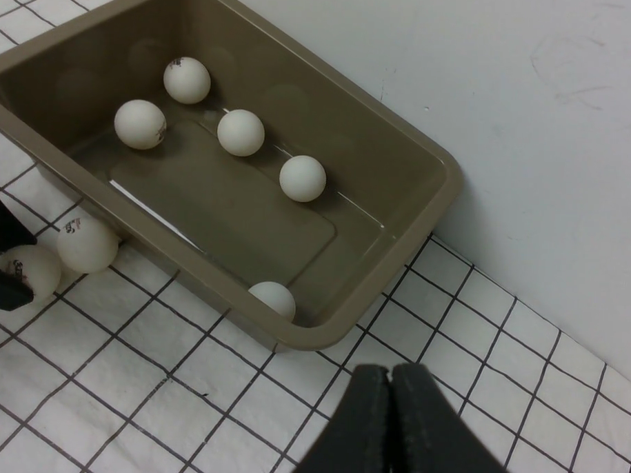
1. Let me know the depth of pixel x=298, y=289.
approx. 50.4 cm
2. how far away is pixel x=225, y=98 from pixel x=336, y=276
approx. 20.3 cm
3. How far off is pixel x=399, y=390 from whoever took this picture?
approx. 10.1 cm
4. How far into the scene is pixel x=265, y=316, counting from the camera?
approx. 38.3 cm
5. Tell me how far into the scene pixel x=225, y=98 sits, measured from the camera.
approx. 59.2 cm
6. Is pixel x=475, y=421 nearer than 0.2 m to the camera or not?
no
